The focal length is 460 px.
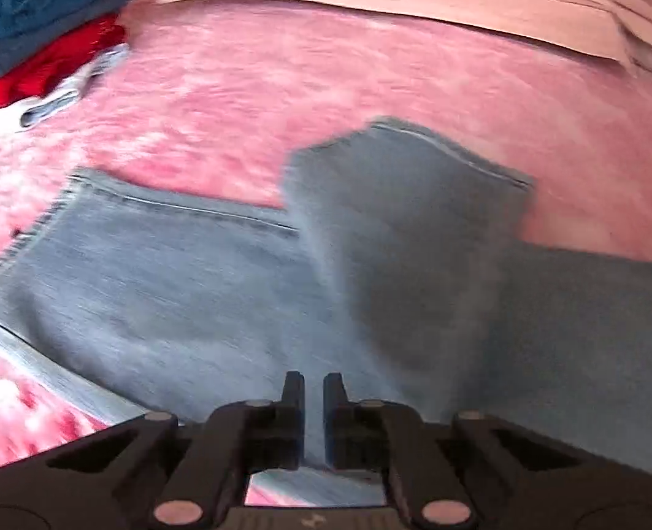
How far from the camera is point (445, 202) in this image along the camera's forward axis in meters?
0.340

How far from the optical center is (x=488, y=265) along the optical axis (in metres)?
0.301

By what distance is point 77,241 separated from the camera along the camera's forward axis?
0.294m

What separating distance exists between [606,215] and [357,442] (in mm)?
388

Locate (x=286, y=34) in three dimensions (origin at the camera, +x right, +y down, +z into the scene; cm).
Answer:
(-5.3, -31.8, 58.0)

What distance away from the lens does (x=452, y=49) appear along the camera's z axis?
1.912 ft

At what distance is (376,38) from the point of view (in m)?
0.584

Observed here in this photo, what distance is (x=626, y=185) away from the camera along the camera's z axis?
0.416m

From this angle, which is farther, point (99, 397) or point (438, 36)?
point (438, 36)

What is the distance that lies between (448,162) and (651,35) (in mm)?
598

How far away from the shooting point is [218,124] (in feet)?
1.356

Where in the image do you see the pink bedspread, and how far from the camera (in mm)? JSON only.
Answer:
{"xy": [297, 75], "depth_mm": 495}

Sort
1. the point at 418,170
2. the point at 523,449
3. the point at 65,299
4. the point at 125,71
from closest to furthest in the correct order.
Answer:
the point at 523,449
the point at 65,299
the point at 418,170
the point at 125,71

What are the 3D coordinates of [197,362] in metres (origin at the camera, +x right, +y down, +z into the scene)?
(-0.070, 0.054, 0.244)

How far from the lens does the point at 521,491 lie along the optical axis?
0.063 metres

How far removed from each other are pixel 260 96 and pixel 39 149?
0.233m

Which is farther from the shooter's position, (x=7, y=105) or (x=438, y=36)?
(x=438, y=36)

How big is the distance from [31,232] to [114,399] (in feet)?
0.540
